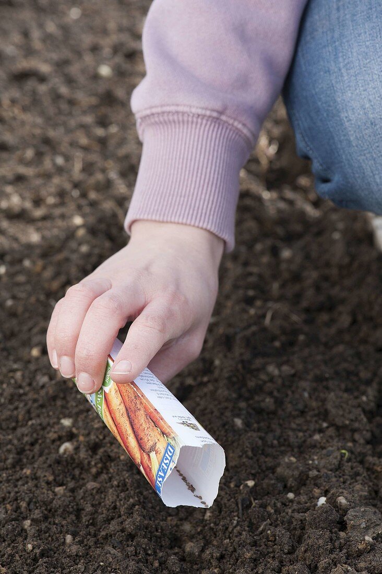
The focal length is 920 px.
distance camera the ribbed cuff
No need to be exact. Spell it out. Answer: twenty-four inches
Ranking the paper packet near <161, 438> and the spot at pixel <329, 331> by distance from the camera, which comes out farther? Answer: the spot at pixel <329, 331>
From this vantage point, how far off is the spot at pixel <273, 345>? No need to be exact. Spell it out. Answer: twenty-eight inches
